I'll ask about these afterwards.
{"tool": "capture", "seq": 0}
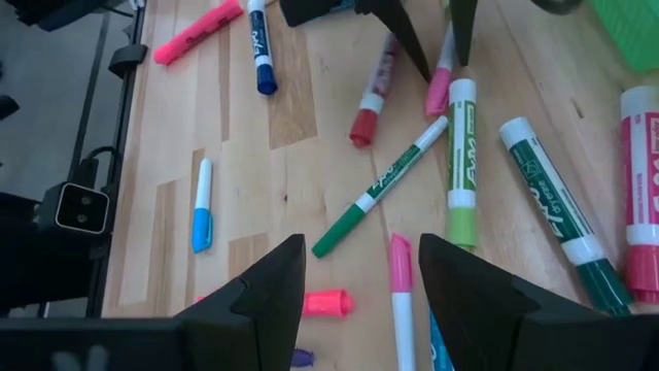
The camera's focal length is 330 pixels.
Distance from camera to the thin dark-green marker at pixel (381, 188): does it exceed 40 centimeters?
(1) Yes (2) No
(2) No
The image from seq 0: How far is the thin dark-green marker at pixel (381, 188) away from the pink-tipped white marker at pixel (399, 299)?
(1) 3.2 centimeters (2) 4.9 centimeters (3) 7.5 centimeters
(3) 7.5 centimeters
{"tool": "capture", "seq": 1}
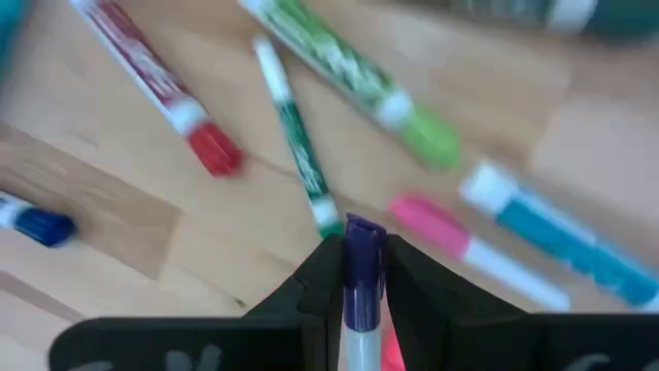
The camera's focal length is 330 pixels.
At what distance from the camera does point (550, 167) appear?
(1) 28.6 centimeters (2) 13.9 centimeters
(2) 13.9 centimeters
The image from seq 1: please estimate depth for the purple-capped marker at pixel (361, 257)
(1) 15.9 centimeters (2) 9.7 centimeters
(2) 9.7 centimeters
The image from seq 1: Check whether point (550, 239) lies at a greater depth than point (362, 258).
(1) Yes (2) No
(1) Yes
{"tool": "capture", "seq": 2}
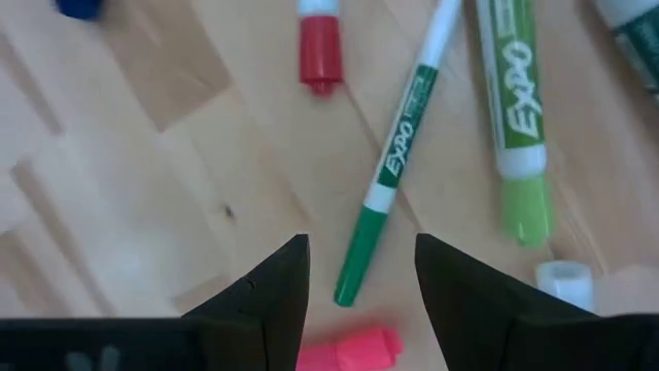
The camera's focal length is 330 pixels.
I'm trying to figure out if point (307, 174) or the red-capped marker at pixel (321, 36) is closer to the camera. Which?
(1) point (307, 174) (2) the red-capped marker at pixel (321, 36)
(2) the red-capped marker at pixel (321, 36)
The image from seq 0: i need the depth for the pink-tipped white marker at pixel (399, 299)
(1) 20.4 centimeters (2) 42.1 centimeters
(1) 20.4 centimeters
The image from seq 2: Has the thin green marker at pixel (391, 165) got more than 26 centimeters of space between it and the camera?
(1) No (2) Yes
(1) No
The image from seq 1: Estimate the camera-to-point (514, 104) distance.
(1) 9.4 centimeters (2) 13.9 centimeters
(2) 13.9 centimeters
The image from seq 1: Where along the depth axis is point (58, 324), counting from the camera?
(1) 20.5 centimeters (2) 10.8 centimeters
(1) 20.5 centimeters
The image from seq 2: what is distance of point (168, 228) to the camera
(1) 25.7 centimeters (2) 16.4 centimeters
(2) 16.4 centimeters
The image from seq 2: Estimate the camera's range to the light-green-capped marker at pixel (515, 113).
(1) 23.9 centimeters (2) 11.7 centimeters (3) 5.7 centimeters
(2) 11.7 centimeters
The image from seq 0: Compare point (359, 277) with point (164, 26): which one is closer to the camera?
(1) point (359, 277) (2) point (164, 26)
(1) point (359, 277)
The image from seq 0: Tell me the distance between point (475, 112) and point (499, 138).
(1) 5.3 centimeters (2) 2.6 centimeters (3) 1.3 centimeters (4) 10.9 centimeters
(2) 2.6 centimeters
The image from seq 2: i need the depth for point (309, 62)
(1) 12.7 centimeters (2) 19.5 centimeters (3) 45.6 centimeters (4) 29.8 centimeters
(1) 12.7 centimeters
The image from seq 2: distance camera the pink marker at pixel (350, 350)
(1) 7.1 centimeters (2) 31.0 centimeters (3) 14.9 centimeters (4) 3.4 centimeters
(3) 14.9 centimeters
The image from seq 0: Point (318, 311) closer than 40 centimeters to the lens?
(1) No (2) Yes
(2) Yes
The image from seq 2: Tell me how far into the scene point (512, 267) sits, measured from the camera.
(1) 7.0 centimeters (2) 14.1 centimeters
(2) 14.1 centimeters
